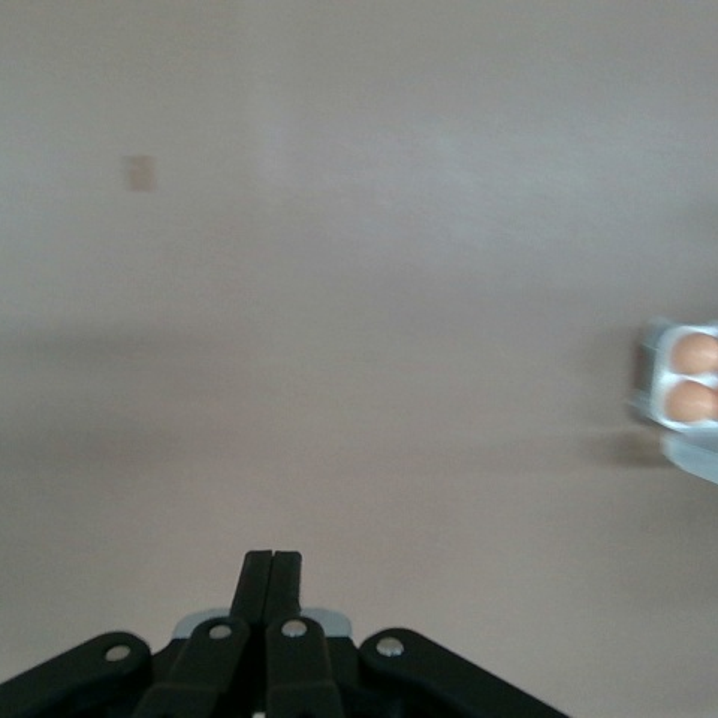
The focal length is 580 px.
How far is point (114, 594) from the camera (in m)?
0.579
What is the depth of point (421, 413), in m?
0.562
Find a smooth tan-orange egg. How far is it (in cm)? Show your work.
Pixel: (699, 352)
Opposite edges: (699, 332), (699, 373)
Size in the image = 373 - 332 = 41 px
Physical size ≈ 3.6 cm
Distance from the camera = focal length × physical size / size in the image = 580 × 3.6 / 41 = 50.9 cm
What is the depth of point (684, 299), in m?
0.557
